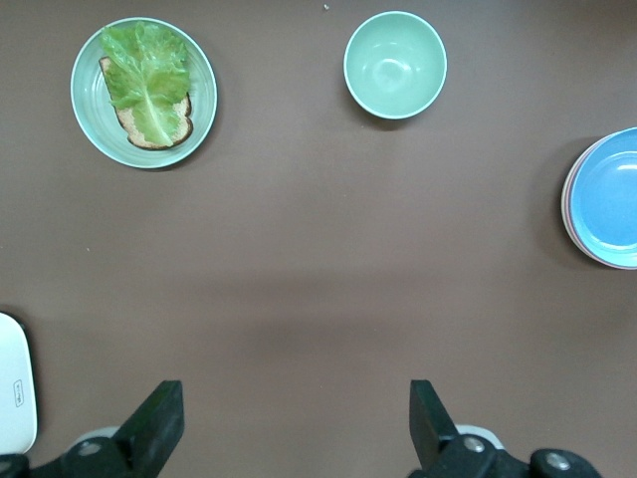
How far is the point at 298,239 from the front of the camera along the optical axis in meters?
0.572

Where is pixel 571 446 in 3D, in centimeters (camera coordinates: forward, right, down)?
(61.9, 40.5, 32.9)

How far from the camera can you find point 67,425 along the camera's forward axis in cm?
60.8

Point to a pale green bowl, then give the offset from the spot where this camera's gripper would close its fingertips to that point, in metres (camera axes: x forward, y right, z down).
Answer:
(394, 65), offset (0.372, 0.112, -0.311)

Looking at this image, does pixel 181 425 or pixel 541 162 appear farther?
pixel 541 162

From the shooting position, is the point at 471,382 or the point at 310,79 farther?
the point at 471,382

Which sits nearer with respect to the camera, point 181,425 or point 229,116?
point 181,425

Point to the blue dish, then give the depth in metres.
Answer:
(609, 193), 0.560 metres

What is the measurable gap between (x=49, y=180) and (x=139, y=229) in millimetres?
149

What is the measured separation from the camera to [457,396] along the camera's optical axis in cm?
60.8

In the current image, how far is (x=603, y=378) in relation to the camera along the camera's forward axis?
0.607 m

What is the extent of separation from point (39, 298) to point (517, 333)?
2.419 ft

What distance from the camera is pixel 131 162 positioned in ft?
1.786

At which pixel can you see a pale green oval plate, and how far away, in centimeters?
(205, 95), 54.1 centimeters

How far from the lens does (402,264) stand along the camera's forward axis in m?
0.580

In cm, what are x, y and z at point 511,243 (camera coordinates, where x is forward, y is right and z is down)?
(58.0, 28.6, 0.0)

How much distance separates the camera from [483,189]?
1.868 feet

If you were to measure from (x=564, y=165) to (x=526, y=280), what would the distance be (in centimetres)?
17.9

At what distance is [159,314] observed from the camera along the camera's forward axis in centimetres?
58.7

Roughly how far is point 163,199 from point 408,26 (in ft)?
1.374
